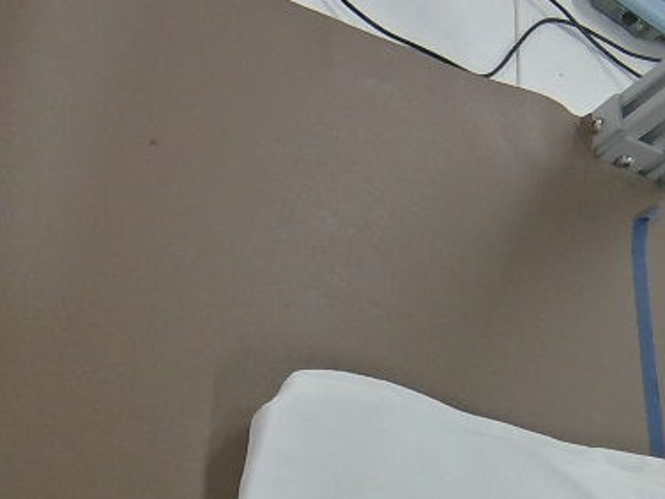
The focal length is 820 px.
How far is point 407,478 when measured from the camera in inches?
13.64

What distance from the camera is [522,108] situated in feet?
1.61

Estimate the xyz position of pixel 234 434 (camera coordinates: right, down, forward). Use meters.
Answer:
(-0.039, 0.073, 0.321)

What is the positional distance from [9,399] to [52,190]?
91 millimetres

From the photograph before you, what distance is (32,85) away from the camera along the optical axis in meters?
0.35

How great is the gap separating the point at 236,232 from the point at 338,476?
11.5 cm

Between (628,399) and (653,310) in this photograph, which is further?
(653,310)

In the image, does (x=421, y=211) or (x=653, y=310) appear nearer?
(x=421, y=211)

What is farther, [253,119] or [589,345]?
[589,345]

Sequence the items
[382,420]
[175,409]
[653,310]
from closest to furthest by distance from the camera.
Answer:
[175,409] < [382,420] < [653,310]

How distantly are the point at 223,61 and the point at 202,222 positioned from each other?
0.09 meters

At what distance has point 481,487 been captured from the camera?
362 mm

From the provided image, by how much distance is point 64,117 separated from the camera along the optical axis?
0.35 meters

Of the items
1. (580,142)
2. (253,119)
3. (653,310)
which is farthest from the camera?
(580,142)

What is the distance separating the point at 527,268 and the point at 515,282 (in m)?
0.01

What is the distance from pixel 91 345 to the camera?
31.0 cm

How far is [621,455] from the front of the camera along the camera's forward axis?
0.41m

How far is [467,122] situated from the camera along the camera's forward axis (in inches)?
18.36

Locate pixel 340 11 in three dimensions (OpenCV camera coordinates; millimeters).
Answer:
(5, -174, 626)

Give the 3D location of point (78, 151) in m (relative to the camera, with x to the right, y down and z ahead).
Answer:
(-0.108, -0.042, 0.346)

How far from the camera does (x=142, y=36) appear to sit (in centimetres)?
39.0

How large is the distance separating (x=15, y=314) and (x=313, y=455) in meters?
0.13

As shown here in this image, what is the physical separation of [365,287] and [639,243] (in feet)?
0.61
